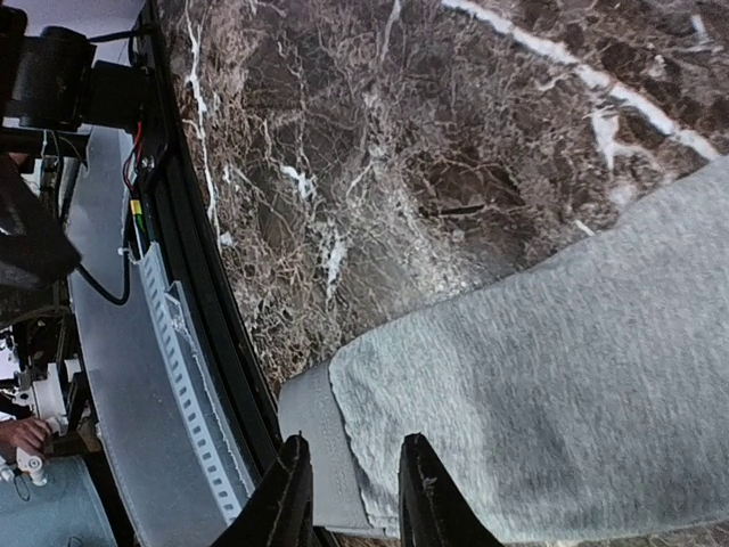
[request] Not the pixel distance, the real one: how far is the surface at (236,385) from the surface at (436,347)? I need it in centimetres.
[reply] 15.4
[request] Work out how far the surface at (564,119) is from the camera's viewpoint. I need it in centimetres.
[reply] 11.1
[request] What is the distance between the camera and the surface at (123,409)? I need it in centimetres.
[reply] 40.8
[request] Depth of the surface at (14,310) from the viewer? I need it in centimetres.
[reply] 142.8
